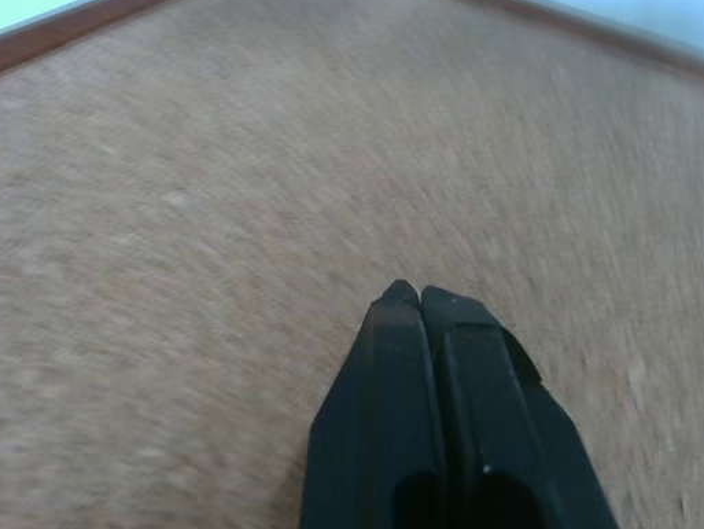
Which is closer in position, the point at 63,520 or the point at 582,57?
the point at 63,520

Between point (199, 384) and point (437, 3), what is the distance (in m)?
0.188

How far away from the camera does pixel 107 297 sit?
116 mm

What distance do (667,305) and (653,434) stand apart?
35mm

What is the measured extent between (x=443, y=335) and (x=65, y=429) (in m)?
0.070

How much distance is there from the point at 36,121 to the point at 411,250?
0.371ft

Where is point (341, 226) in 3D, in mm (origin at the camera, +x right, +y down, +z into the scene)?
(-3, -9, 134)

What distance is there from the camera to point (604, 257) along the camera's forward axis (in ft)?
0.431

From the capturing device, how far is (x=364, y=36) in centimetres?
19.9

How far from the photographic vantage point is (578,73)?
190 mm

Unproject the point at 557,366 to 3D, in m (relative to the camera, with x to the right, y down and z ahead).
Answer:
(0.043, 0.021, 0.111)

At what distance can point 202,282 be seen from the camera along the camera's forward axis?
12.1 cm

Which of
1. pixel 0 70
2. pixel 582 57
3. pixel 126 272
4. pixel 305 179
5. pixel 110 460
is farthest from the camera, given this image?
pixel 582 57

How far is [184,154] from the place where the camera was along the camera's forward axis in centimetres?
14.9

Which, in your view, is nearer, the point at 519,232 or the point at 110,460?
the point at 110,460

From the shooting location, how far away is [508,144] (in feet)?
0.523

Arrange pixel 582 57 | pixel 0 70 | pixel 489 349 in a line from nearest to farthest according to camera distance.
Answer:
pixel 489 349
pixel 0 70
pixel 582 57

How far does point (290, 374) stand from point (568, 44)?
0.568ft

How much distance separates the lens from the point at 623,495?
9.4 cm

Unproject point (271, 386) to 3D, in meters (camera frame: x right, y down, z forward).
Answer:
(-0.015, 0.024, 0.105)

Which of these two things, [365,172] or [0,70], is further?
[0,70]

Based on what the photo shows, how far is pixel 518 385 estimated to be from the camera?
2.62 inches

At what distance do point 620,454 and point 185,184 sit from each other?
116 mm
